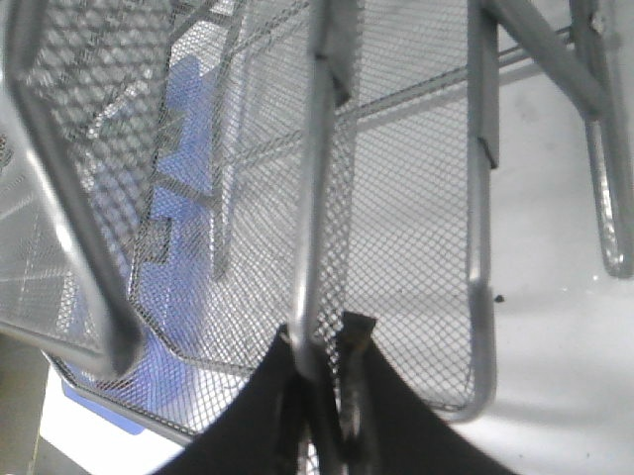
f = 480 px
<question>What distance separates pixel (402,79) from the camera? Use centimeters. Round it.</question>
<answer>~23 cm.</answer>
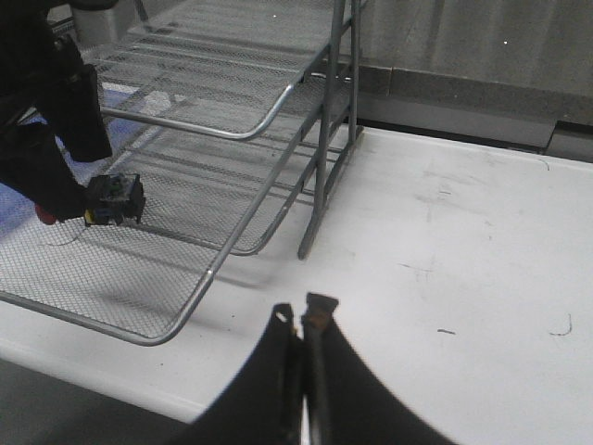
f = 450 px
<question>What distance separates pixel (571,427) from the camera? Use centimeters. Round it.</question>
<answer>~33 cm.</answer>
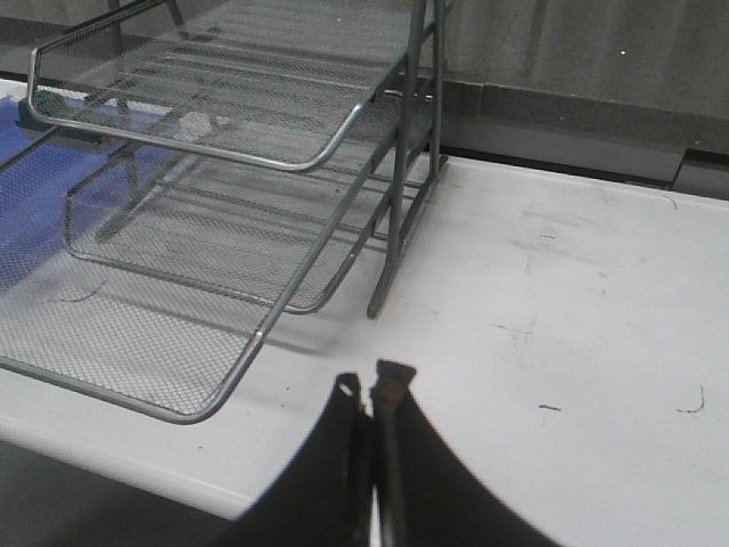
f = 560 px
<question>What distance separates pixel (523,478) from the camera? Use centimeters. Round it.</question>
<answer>~35 cm.</answer>
